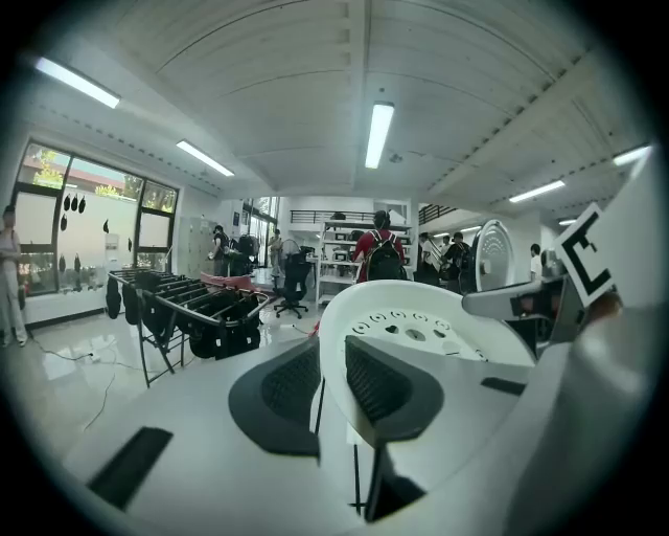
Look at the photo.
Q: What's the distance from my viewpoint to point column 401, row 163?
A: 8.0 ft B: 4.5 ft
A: A
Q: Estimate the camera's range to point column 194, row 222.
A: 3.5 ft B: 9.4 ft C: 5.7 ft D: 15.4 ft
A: B
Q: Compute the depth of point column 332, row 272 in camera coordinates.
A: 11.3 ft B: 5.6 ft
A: A
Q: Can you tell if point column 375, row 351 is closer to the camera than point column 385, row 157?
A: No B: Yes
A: B
